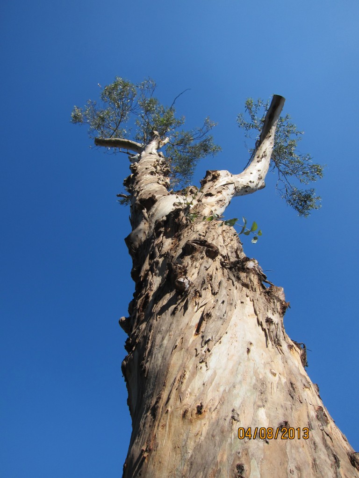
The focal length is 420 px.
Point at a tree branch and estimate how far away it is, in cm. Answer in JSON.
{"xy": [250, 175], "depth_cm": 470.4}
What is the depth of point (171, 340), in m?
1.954
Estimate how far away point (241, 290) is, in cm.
224.2
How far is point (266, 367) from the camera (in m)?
1.824
